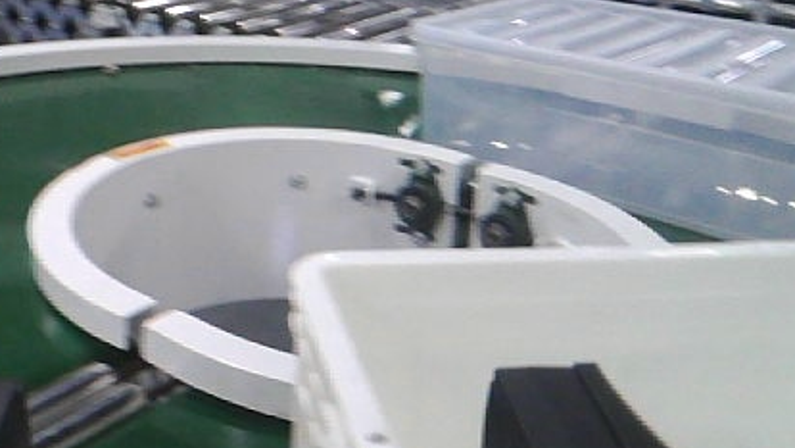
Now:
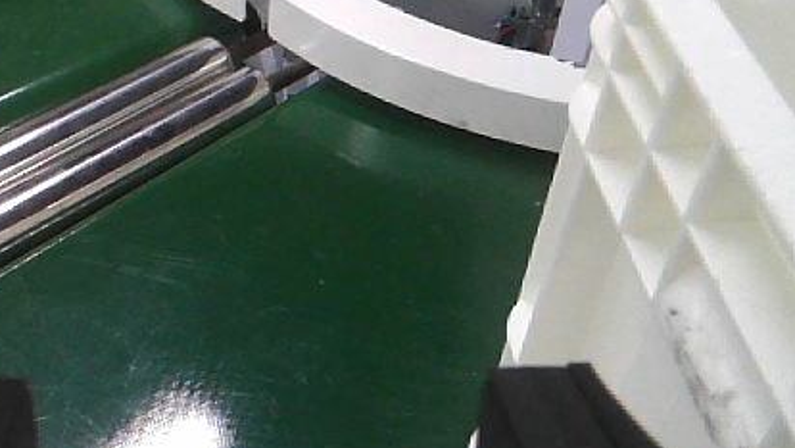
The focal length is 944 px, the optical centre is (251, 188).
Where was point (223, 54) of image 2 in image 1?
[111, 375]
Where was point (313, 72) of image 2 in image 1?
[180, 385]
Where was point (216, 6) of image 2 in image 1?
[105, 340]
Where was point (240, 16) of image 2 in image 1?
[124, 346]
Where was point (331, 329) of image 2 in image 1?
out of view
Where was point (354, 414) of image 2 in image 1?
out of view
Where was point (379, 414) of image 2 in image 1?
out of view
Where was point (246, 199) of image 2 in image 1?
out of view
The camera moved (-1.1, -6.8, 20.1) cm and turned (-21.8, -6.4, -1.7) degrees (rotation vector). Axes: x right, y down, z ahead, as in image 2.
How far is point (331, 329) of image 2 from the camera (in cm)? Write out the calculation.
In image 1: out of view, so can't triangulate
Estimated depth ≈ 41.8 cm
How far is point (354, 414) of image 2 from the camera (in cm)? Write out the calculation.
In image 1: out of view, so can't triangulate
Estimated depth ≈ 38.6 cm
